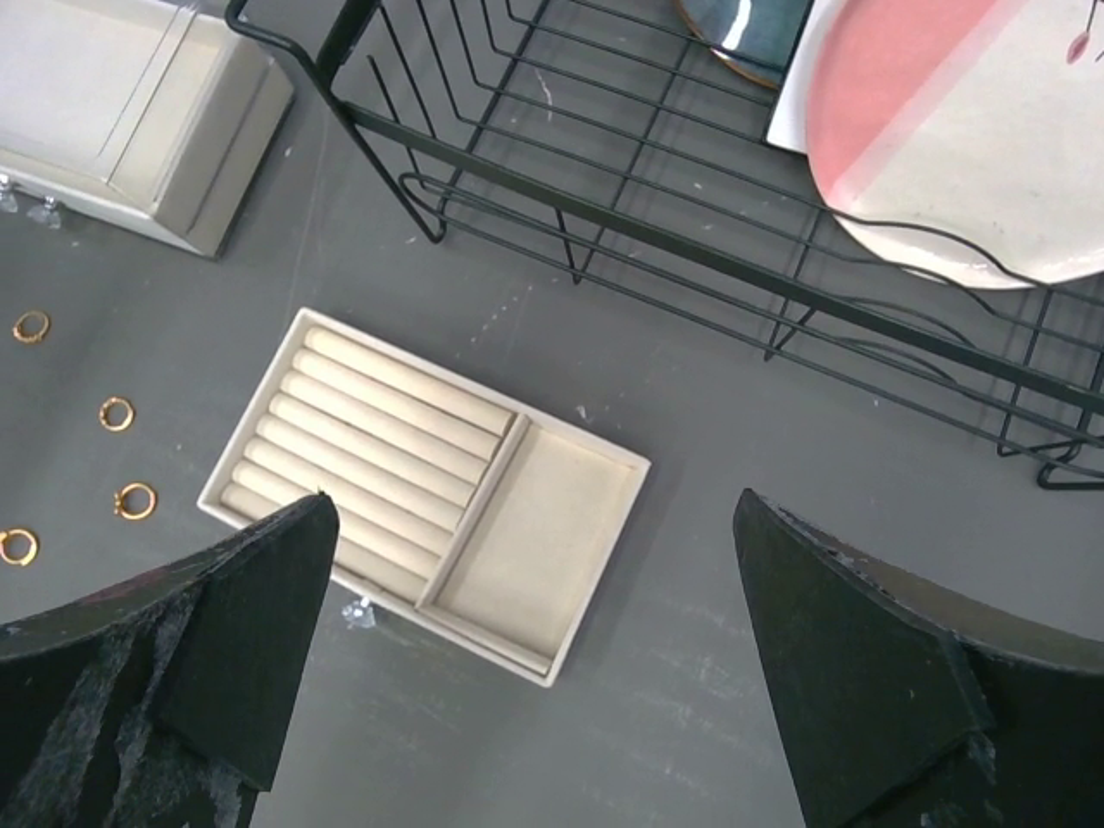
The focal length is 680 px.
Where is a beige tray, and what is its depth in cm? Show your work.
Location: (485, 508)
Edge pixels: (372, 599), (472, 383)
Size in the image = sqrt((472 - 372)^2 + (599 - 383)^2) = 238 px
True size ≈ 13.2 cm
Distance from the camera = focal length * true size / size in the image = 680 * 13.2 / 238 = 37.7 cm
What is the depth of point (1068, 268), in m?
0.373
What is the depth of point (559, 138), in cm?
44.2
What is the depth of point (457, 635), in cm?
36.4
